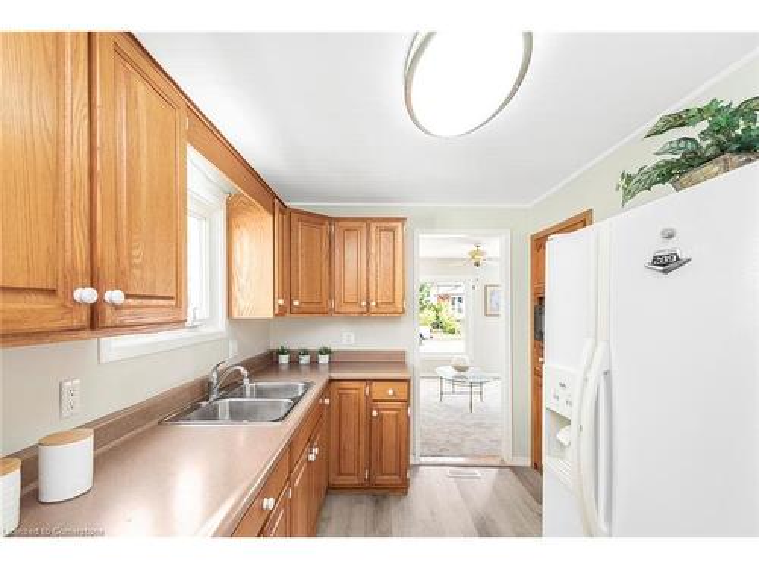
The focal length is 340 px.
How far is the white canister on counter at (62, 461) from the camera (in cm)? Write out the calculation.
Endpoints: (66, 430), (66, 501)
Real size ≈ 17.8 cm
Size in the image = 501 - 430 = 71 px
Distance = focal length · real size / size in the image = 340 · 17.8 / 71 = 85.2 cm
